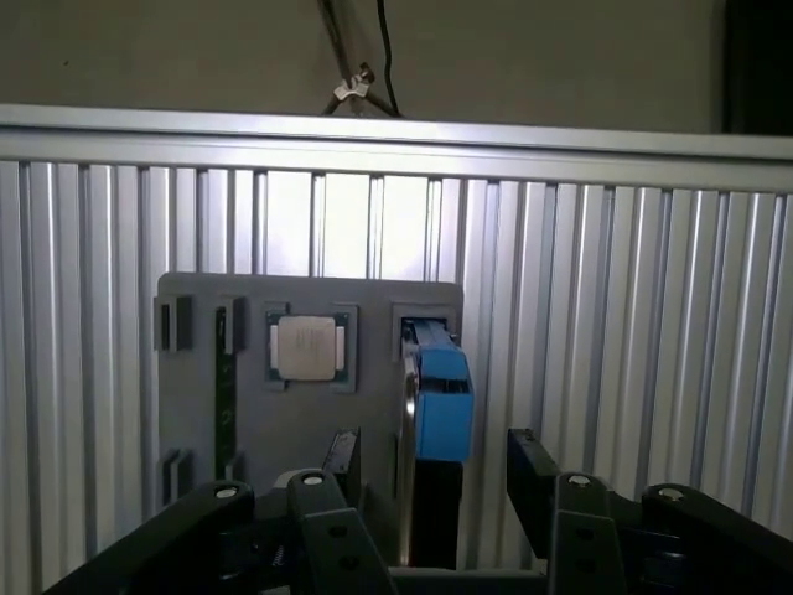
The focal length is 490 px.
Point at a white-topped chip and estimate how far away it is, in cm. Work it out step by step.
Position in the image: (306, 337)
Edge pixels: (304, 316), (304, 379)
Size in the image = 379 - 316 = 63 px
True size ≈ 4.2 cm
Depth = focal length · true size / size in the image = 490 · 4.2 / 63 = 32.7 cm
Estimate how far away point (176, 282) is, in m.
0.33
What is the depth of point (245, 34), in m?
1.10
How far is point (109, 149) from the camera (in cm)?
32.7
